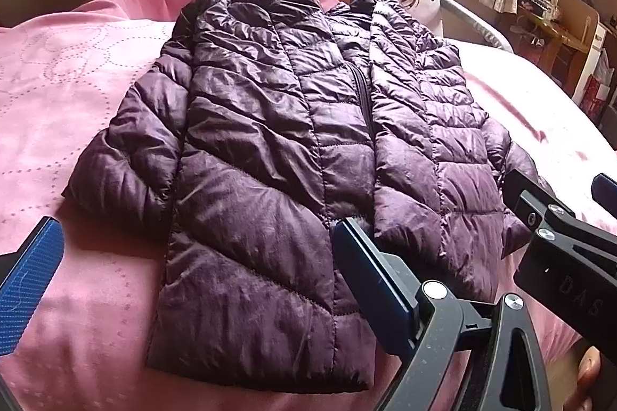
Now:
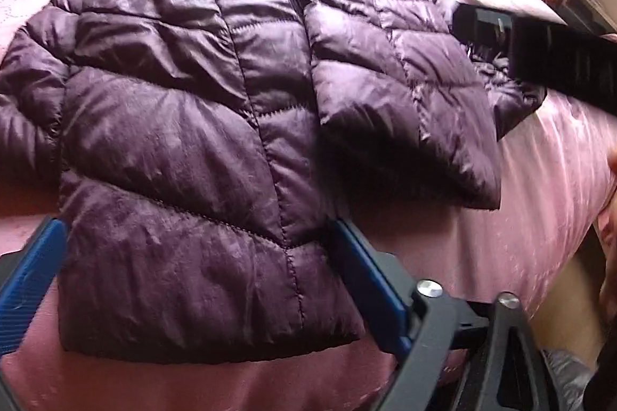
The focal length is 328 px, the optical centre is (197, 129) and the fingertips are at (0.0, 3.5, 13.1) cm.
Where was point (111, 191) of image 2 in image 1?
[217, 257]
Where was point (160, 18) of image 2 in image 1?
[265, 122]
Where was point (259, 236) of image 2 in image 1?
[317, 304]
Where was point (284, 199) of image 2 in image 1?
[338, 282]
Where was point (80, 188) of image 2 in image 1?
[191, 249]
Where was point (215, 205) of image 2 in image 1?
[292, 279]
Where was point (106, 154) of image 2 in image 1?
[217, 229]
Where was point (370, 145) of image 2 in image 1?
[403, 255]
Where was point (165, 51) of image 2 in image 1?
[268, 154]
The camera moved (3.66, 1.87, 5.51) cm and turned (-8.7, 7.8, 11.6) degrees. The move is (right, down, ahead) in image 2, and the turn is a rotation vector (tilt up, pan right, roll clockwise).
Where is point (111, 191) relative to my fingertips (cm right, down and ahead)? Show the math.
In image 1: (217, 257)
Lens distortion: too large to triangulate
Depth ≈ 14.1 cm
Right of the camera ≈ -3.9 cm
Down from the camera ≈ 2.8 cm
Offset = (right, down, depth) - fingertips = (-3.9, 2.8, 14.1) - (0.0, 3.5, 13.1) = (-3.9, -0.7, 1.0) cm
Would the fingertips close on that exact spot? maybe
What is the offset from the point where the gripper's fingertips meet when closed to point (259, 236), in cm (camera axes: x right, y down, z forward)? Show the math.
In image 1: (317, 304)
Lens distortion: too large to triangulate
Depth ≈ 12.3 cm
Right of the camera ≈ 2.4 cm
Down from the camera ≈ 4.2 cm
Offset = (right, down, depth) - fingertips = (2.4, 4.2, 12.3) - (0.0, 3.5, 13.1) = (2.4, 0.7, -0.8) cm
Would the fingertips close on that exact spot? maybe
